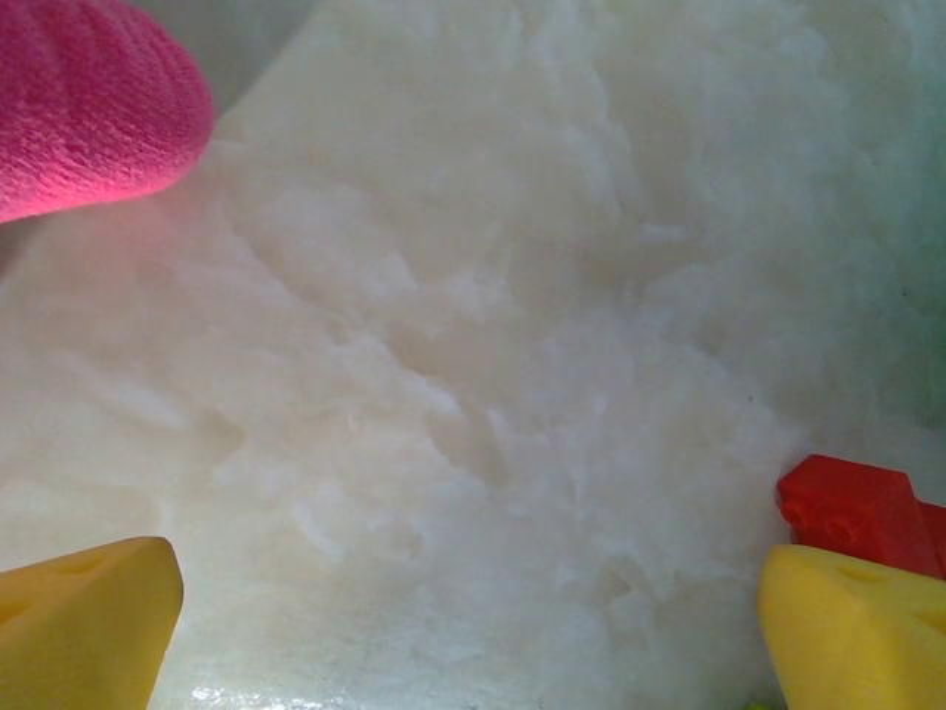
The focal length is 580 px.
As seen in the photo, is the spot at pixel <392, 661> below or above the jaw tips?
Below
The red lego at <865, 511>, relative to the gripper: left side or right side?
Right
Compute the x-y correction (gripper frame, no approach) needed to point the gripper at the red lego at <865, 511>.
Right: 116 mm and down: 42 mm
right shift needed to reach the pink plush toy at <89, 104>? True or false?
False
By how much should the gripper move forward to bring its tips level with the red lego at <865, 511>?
63 mm
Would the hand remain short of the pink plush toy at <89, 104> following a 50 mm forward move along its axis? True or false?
False
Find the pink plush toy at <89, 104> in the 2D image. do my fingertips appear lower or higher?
Lower
